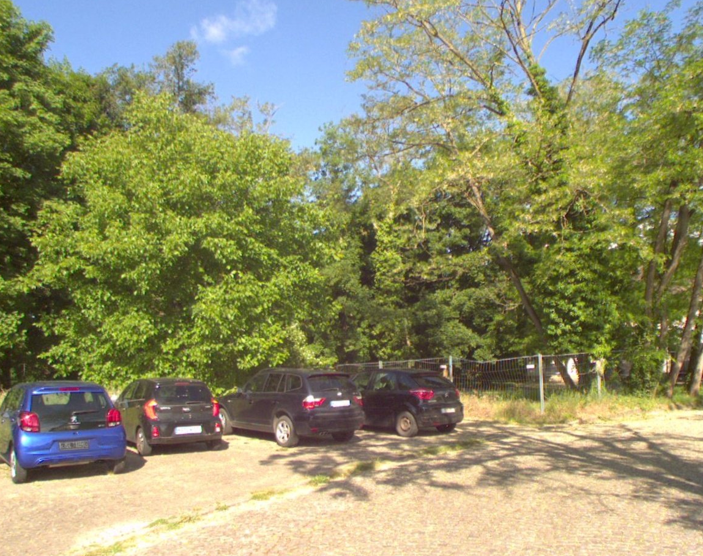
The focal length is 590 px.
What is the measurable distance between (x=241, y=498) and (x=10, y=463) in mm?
3881

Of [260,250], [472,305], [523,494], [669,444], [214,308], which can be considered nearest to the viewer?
[523,494]

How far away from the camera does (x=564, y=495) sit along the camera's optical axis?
7113 millimetres

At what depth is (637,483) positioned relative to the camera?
7.94m

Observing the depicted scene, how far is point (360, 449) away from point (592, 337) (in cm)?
1154

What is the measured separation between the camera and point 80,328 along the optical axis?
20590mm

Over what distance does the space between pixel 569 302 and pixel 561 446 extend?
9.11 m

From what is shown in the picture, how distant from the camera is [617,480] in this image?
26.5 ft

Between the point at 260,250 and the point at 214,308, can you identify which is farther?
the point at 260,250

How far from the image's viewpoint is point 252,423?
43.7 feet

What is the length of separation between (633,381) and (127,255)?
1784cm

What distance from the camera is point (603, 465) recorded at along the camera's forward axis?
936 cm

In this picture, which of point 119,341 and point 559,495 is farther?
point 119,341

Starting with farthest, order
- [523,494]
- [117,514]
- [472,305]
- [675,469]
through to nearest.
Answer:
[472,305] → [675,469] → [523,494] → [117,514]

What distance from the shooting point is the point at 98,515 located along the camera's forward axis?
6.27 metres

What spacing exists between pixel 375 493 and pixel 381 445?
17.2ft

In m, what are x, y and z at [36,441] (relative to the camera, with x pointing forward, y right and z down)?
(8.05, -4.52, 2.30)

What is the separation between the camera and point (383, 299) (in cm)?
3968

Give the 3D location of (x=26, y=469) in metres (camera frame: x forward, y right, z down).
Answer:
(7.95, -4.64, 2.67)

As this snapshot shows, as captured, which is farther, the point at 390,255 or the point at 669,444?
the point at 390,255

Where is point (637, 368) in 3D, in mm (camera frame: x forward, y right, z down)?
(21414, 10199, 3246)

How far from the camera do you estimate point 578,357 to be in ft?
69.9

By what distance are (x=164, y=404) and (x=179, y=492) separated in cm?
345
